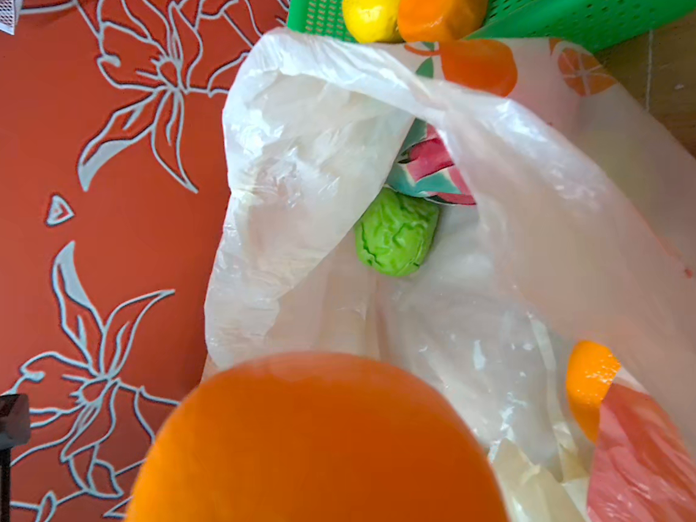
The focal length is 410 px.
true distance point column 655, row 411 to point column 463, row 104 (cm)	12
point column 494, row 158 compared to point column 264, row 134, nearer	point column 494, row 158
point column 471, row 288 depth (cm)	32
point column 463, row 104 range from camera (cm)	12
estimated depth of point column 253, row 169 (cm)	20
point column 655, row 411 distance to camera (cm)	15
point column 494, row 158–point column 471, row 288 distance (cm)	22
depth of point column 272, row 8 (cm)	72
